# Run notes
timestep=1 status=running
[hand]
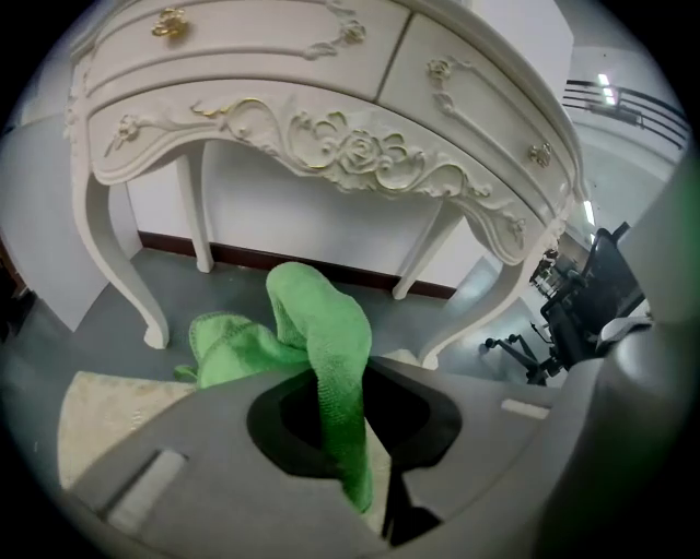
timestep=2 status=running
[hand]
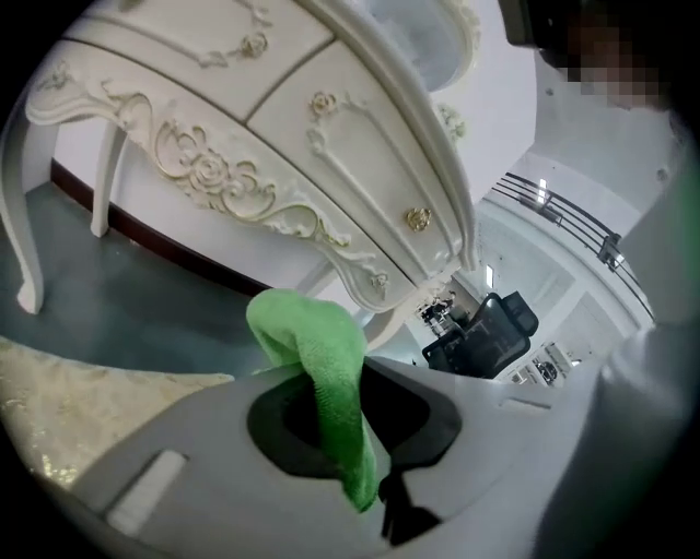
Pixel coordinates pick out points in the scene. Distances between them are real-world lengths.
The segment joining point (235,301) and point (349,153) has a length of 766 millimeters.
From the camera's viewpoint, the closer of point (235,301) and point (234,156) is point (234,156).
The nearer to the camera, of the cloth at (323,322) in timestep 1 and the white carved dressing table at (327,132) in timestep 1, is the cloth.
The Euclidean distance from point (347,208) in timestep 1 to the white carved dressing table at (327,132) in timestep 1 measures 499 millimeters.
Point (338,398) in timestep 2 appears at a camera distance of 76 millimeters.
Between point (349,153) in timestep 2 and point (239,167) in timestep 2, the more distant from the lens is point (349,153) in timestep 2.
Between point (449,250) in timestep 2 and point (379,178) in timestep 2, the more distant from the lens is point (449,250) in timestep 2.
